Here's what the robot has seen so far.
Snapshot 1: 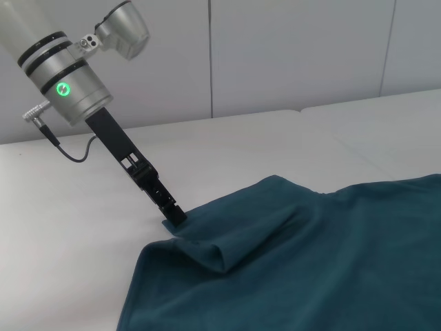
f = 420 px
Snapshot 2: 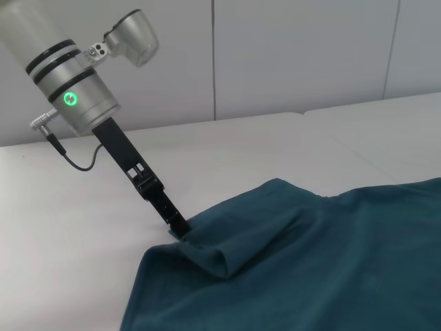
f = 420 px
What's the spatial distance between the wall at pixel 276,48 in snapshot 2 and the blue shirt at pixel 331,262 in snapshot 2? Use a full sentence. The distance of the wall at pixel 276,48 in snapshot 2 from the blue shirt at pixel 331,262 in snapshot 2 is about 48.7 centimetres.
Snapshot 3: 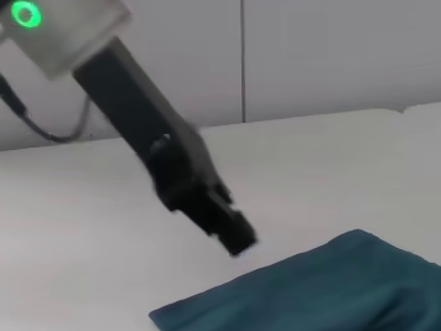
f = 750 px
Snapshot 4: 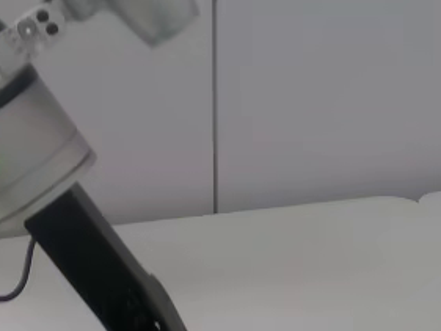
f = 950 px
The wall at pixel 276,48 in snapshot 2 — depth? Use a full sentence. The wall at pixel 276,48 in snapshot 2 lies at roughly 80.9 centimetres from the camera.
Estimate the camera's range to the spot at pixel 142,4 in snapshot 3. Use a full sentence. Measured from the camera, the spot at pixel 142,4 in snapshot 3 is 76.2 centimetres away.
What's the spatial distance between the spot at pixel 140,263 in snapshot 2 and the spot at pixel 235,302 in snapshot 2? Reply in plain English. Straight-line distance, the spot at pixel 140,263 in snapshot 2 to the spot at pixel 235,302 in snapshot 2: 11.0 centimetres.
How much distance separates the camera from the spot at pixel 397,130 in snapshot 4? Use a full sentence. The distance from the camera to the spot at pixel 397,130 in snapshot 4 is 86.3 centimetres.
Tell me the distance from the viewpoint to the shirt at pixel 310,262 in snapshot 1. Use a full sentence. Judging by eye, the shirt at pixel 310,262 in snapshot 1 is 44.8 centimetres from the camera.
